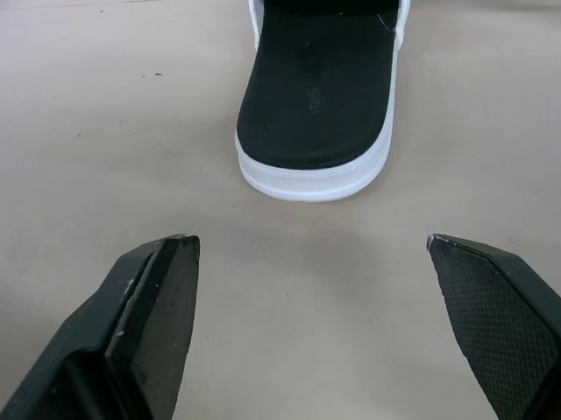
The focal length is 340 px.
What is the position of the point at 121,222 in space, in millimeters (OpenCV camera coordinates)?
(-77, 5, 160)

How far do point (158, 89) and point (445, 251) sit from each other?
0.628 feet

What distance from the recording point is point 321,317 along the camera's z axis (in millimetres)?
117

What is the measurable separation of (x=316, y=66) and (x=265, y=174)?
6.1 cm

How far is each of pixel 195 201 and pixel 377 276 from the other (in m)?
0.089

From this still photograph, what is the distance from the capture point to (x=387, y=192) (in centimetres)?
14.5

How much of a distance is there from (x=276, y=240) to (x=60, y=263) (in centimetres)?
10.1

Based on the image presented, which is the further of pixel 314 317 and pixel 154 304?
pixel 314 317

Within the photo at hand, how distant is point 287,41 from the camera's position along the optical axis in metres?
0.177

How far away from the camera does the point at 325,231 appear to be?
14.1 cm

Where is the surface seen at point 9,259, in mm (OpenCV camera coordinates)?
(-132, 23, 161)

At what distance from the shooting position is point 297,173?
0.479 ft

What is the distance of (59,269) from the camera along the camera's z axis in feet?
0.499

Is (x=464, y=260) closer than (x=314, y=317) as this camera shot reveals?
Yes

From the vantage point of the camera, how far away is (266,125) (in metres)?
0.154

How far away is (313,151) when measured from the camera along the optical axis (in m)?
0.143

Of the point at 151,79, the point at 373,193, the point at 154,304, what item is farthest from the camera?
the point at 151,79

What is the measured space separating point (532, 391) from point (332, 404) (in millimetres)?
55

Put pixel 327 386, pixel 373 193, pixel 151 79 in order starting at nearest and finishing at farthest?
1. pixel 327 386
2. pixel 373 193
3. pixel 151 79

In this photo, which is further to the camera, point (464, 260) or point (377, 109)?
point (377, 109)

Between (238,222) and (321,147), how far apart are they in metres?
0.048

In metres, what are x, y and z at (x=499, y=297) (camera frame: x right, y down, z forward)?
(0.045, 0.018, 0.070)

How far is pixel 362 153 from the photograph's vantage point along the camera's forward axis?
0.469ft
